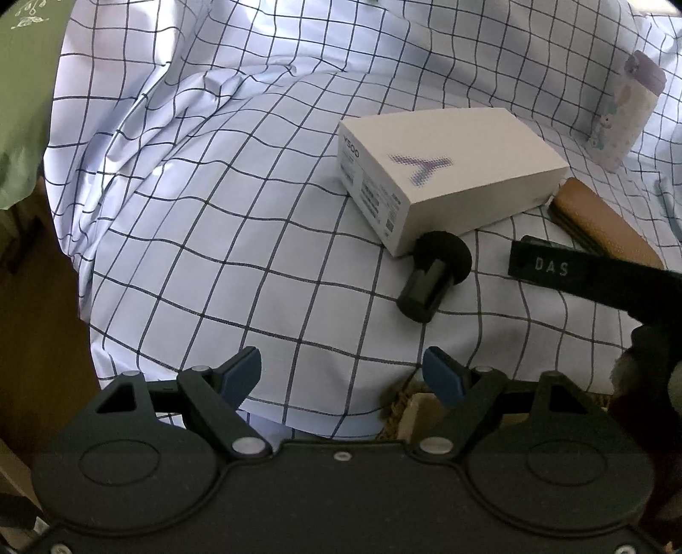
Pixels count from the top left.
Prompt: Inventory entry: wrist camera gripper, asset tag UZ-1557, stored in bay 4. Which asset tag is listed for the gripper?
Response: UZ-1557

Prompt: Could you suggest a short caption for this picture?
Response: Gripper above a checked cloth

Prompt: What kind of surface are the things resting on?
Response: They are resting on a rumpled white cloth with a dark grid pattern.

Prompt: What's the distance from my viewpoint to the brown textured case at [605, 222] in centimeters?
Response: In this image, the depth of the brown textured case at [605, 222] is roughly 22.0 cm.

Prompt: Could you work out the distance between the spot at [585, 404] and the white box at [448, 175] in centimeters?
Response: As the crow flies, the spot at [585, 404] to the white box at [448, 175] is 14.9 cm.

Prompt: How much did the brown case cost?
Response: The photo can't tell us its price.

